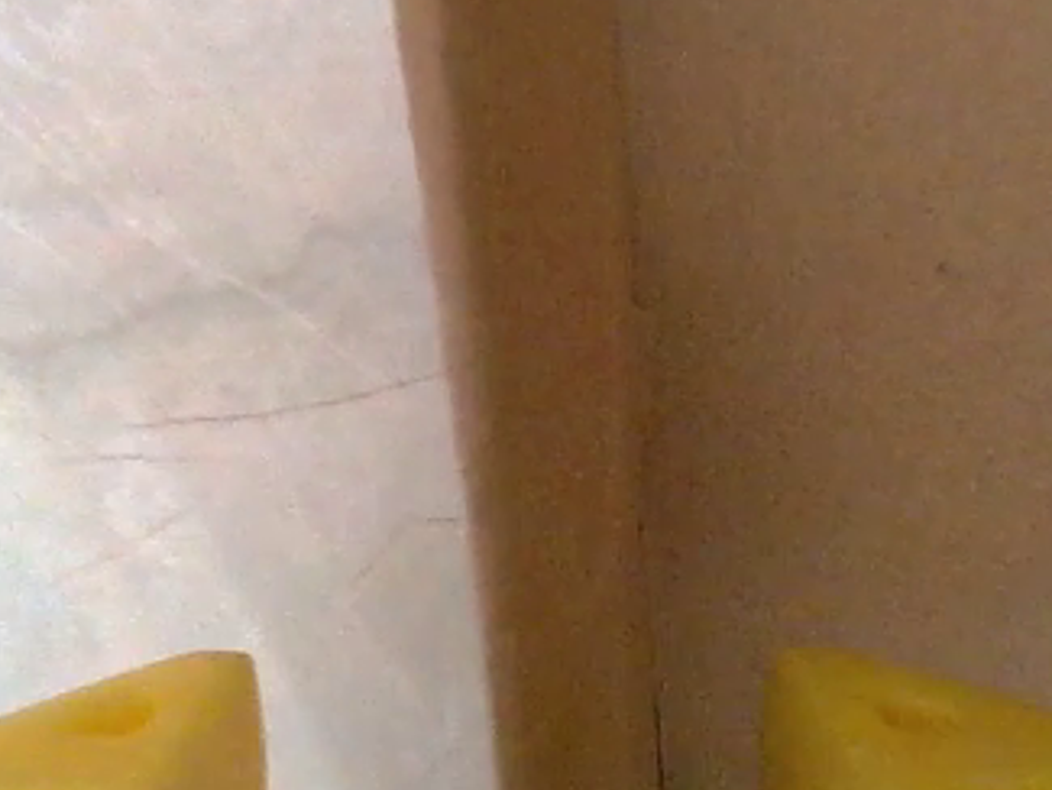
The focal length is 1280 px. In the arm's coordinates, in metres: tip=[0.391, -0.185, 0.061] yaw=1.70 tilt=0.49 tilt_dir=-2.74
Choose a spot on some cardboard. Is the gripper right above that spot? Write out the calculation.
Cardboard: pixel (988, 176)
Spot straight below the gripper: (563, 579)
Offset right in the image: about 0.043 m
Offset up in the image: about 0.041 m
Image right, in the arm's axes = (cos(yaw), sin(yaw)) = (cos(1.70), sin(1.70)) = (-0.129, 0.992)
Image up, in the arm's axes = (-sin(yaw), cos(yaw)) = (-0.992, -0.129)
Move = offset right * image right + offset up * image up = 0.043 * (-0.129, 0.992) + 0.041 * (-0.992, -0.129) = (-0.046, 0.037) m
New position = tip + move = (0.391, -0.185) + (-0.046, 0.037) = (0.345, -0.148) m
Length of the move = sqrt((-0.046)^2 + 0.037^2) = 0.059 m
Lined up (within 0.02 m)? 0.059 >= 0.02, so no
